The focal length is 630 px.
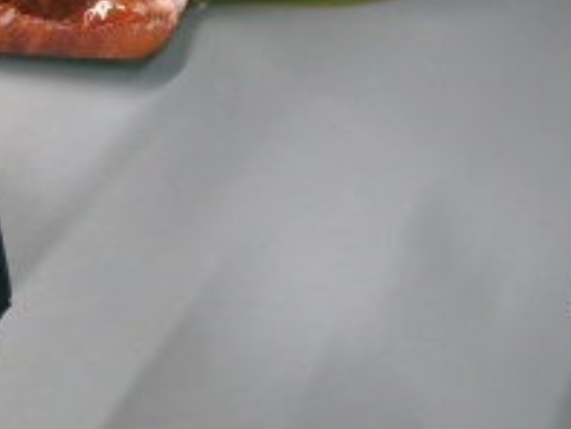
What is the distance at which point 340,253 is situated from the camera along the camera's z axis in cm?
14.8

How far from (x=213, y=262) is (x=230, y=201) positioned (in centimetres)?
1.7

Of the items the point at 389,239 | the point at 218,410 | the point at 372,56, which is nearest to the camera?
the point at 218,410

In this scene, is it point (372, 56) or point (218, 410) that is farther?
point (372, 56)

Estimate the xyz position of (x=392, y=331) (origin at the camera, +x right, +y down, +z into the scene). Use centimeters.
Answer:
(2.3, 2.5, 13.8)

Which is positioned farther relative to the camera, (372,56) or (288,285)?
(372,56)

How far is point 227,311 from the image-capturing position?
14.1cm

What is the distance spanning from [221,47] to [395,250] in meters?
0.081

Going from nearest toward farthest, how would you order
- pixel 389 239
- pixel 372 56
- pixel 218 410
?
1. pixel 218 410
2. pixel 389 239
3. pixel 372 56

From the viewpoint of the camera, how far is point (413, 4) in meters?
0.192

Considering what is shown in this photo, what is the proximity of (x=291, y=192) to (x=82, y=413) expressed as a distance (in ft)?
0.229

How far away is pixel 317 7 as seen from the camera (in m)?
0.193

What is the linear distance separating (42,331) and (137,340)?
2.2 centimetres

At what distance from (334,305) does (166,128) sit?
0.067 metres

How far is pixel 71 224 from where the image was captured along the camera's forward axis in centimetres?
15.3

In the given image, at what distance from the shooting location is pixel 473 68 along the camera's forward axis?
0.178m

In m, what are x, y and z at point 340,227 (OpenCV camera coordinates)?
(0.013, 0.003, 0.152)

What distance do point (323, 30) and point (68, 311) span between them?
0.108m

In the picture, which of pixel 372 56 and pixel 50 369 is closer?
pixel 50 369

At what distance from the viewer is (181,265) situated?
14.7 cm

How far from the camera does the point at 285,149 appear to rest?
16.4 centimetres

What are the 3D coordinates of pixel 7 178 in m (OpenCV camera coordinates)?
(-0.073, -0.010, 0.161)

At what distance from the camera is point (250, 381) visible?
132 mm
